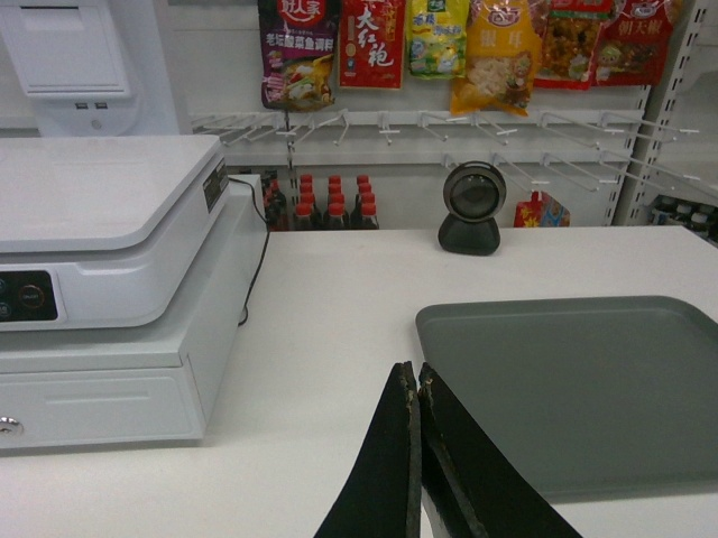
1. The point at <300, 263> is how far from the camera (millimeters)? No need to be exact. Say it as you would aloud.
six hundred sixty-five millimetres
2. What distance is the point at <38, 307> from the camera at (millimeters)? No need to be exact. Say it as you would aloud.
three hundred three millimetres
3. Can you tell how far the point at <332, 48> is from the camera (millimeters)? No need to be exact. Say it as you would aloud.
nine hundred sixty-nine millimetres
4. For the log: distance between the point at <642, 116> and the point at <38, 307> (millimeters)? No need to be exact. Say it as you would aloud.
one thousand three hundred five millimetres
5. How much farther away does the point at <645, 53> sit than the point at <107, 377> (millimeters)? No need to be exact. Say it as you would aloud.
six hundred seventy-nine millimetres
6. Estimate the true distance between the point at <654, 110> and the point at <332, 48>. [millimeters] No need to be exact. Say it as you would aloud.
eight hundred eighteen millimetres
